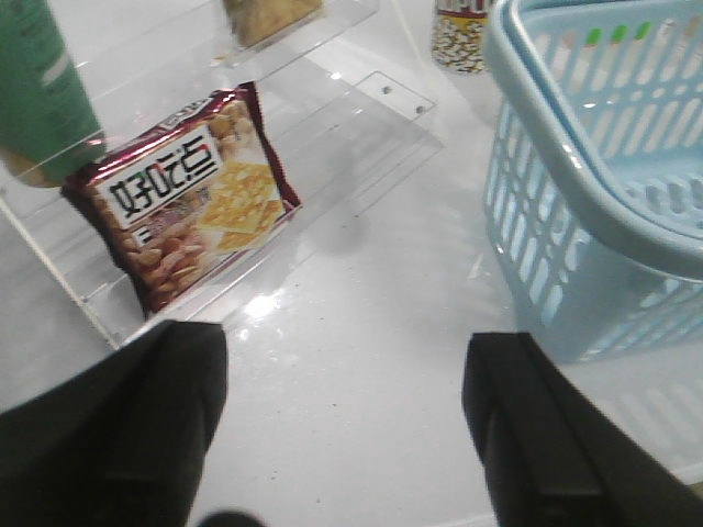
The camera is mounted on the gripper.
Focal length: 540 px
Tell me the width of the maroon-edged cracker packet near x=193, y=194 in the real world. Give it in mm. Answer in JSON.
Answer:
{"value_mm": 136}
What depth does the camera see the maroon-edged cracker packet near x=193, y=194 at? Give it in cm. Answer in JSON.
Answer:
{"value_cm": 37.3}
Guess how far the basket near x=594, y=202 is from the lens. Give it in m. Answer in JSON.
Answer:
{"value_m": 0.243}
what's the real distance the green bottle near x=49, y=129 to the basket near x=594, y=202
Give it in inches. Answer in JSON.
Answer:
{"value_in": 12.1}
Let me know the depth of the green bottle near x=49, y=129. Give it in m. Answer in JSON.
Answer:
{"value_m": 0.328}
